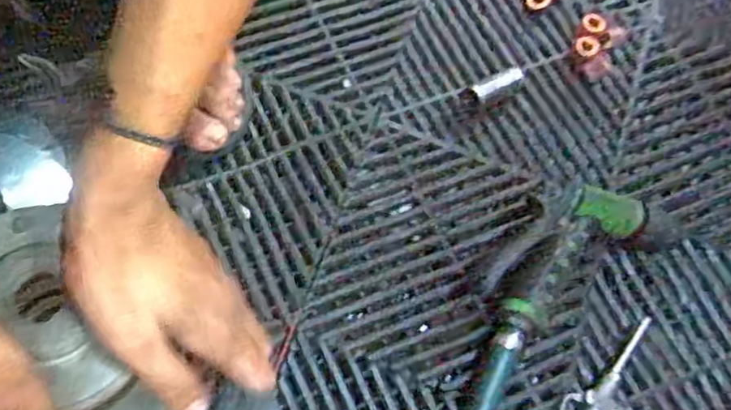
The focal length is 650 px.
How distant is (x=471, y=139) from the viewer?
23.85 inches

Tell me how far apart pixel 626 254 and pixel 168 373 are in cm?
42.3

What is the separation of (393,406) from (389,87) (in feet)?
0.921

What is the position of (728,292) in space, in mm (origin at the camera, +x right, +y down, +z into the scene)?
(276, 75, 591)

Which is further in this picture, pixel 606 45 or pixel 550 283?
pixel 606 45

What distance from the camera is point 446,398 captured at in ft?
1.604

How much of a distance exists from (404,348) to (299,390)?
0.089 metres

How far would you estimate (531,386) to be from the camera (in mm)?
510

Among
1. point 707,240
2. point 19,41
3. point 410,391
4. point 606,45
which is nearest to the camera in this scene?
point 19,41

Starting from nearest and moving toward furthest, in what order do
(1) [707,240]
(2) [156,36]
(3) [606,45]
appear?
(2) [156,36] < (1) [707,240] < (3) [606,45]

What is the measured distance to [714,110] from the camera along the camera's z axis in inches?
27.09

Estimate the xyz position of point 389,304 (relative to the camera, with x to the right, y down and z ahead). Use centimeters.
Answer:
(1.5, 7.9, 51.8)

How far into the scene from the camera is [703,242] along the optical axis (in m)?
0.607

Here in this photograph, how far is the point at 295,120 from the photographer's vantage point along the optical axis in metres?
0.570

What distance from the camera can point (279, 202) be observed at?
20.84 inches

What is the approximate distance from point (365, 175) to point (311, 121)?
6.6 cm

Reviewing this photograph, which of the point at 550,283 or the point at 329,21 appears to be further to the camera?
the point at 329,21

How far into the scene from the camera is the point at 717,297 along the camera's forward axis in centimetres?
58.8

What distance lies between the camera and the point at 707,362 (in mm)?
565

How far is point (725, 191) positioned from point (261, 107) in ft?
1.301

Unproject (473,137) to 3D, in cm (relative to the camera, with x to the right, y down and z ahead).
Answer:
(8.5, -5.4, 60.7)

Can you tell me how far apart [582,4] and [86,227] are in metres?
0.583

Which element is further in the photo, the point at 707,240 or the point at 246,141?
the point at 707,240
